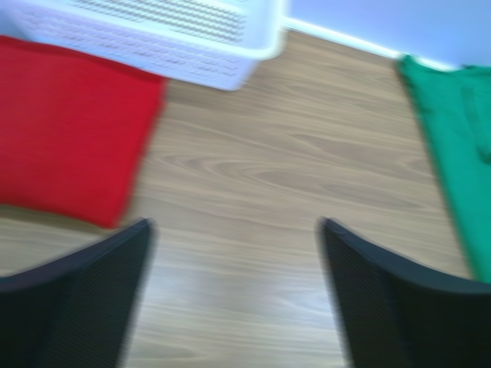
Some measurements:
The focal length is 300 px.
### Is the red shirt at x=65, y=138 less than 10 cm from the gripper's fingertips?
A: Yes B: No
B: No

